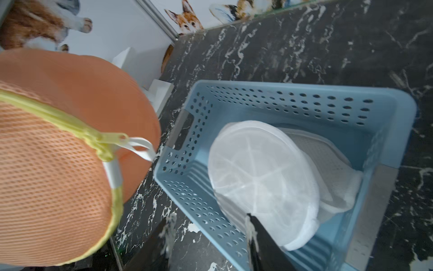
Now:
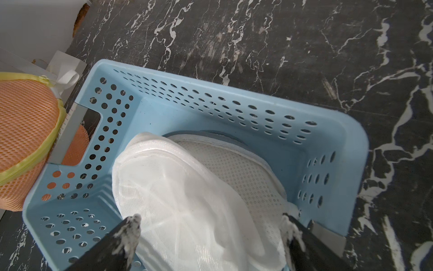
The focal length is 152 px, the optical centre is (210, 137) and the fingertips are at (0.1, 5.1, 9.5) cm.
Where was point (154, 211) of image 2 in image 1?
[236, 178]
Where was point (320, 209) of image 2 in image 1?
[378, 159]
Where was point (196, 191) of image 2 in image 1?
[277, 154]
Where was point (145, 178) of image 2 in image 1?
[233, 152]
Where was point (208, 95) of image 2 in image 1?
[279, 92]
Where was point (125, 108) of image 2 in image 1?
[208, 113]
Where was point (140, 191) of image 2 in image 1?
[227, 164]
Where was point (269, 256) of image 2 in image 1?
[337, 202]
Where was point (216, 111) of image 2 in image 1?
[283, 106]
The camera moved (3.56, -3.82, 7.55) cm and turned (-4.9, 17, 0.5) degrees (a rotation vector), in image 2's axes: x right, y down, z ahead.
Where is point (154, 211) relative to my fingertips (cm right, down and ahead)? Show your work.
Same point in image 1: (236, 178)
Lens distortion: small
Without the rotation = (236, 178) rotated by (4.9, -17, -0.5) degrees = (191, 164)
Shift in y = 164 - 211 = -47 px
Pixels from centre = 164 - 137 = 27 px
Depth = (focal length * move down - pixels from centre * move ahead) / shift = (152 * (-3.82) - 27 * 7.55) / (-47) = (-580.64 - 203.85) / (-47) = -784.49 / (-47) = 16.7 cm
Right of the camera ≈ -6.1 cm
Down from the camera ≈ 7.6 cm
Offset = (right, down, depth) - fingertips = (-6.1, 7.6, 16.7) - (0.1, 5.1, 9.5) = (-6.2, 2.5, 7.2) cm
Would closing now pinch that exact spot? no
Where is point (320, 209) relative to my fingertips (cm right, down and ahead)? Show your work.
Same point in image 1: (378, 159)
Lens distortion: small
Without the rotation = (378, 159) rotated by (4.9, -17, -0.5) degrees = (300, 141)
Shift in y = 141 - 209 = -68 px
Pixels from centre = 141 - 137 = 4 px
Depth = (focal length * move down - pixels from centre * move ahead) / shift = (152 * (-3.82) - 4 * 7.55) / (-68) = (-580.64 - 30.2) / (-68) = -610.84 / (-68) = 9.0 cm
Right of the camera ≈ 6.5 cm
Down from the camera ≈ 4.0 cm
Offset = (right, down, depth) - fingertips = (6.5, 4.0, 9.0) - (0.1, 5.1, 9.5) = (6.4, -1.1, -0.5) cm
Would closing now pinch that exact spot? no
